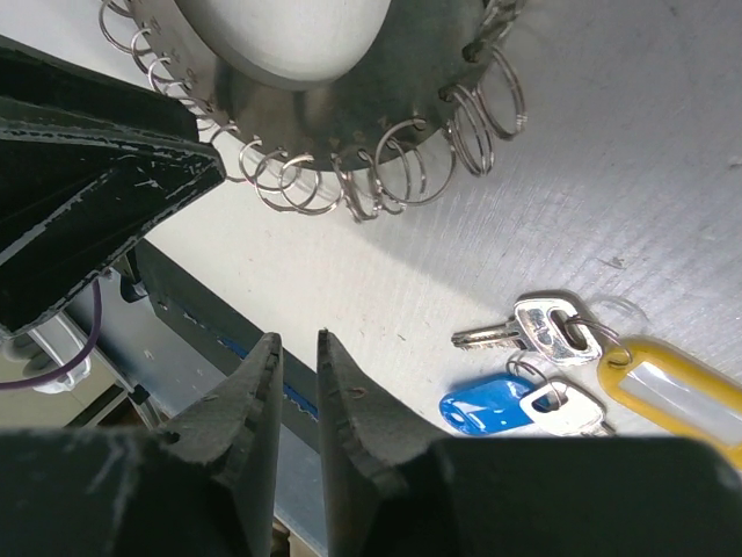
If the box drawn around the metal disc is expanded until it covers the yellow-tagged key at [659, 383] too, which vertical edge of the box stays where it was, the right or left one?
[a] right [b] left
b
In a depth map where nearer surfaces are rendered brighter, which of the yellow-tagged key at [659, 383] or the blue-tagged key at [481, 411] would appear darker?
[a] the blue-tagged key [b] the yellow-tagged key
a
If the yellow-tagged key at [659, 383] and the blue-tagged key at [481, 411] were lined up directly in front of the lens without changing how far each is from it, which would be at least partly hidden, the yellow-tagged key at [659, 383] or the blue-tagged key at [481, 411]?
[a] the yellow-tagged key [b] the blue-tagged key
b
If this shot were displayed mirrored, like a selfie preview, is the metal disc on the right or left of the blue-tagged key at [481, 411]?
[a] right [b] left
a
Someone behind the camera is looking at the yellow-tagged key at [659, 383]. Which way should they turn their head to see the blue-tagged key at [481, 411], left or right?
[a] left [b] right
a
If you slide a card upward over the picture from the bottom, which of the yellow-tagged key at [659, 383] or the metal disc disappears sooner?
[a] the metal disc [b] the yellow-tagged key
b
